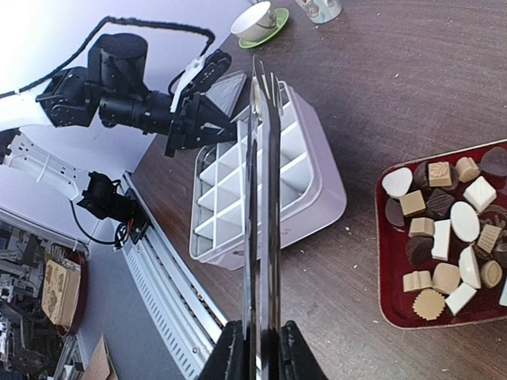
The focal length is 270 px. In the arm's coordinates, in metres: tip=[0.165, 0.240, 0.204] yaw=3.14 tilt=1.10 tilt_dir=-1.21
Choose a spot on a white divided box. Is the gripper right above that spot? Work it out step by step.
White divided box: pixel (317, 191)
Where the gripper would land: (376, 326)
Offset right in the picture ≈ -0.006 m
Offset up in the picture ≈ 0.110 m
Picture right, in the arm's axes = (cos(yaw), sin(yaw)) = (cos(3.14), sin(3.14)) = (-1.000, 0.002)
Picture up, in the arm's axes = (-sin(yaw), cos(yaw)) = (-0.002, -1.000)
Move = offset right · picture right + offset up · picture up = -0.006 · (-1.000, 0.002) + 0.110 · (-0.002, -1.000) = (0.006, -0.110) m
Target = tip + move = (0.165, 0.240) + (0.006, -0.110) = (0.171, 0.130) m
Length of the move = √(0.006² + (-0.110)²) = 0.110 m
Lined up (within 0.02 m)? 0.110 ≥ 0.02, so no
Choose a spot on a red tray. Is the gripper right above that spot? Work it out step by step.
Red tray: pixel (384, 277)
Where the gripper would land: (376, 326)
Offset right in the picture ≈ 0.019 m
Offset up in the picture ≈ 0.046 m
Picture right, in the arm's axes = (cos(yaw), sin(yaw)) = (cos(3.14), sin(3.14)) = (-1.000, 0.002)
Picture up, in the arm's axes = (-sin(yaw), cos(yaw)) = (-0.002, -1.000)
Move = offset right · picture right + offset up · picture up = 0.019 · (-1.000, 0.002) + 0.046 · (-0.002, -1.000) = (-0.019, -0.046) m
Target = tip + move = (0.165, 0.240) + (-0.019, -0.046) = (0.146, 0.194) m
Length of the move = √((-0.019)² + (-0.046)²) = 0.050 m
Lined up (within 0.02 m)? 0.050 ≥ 0.02, so no
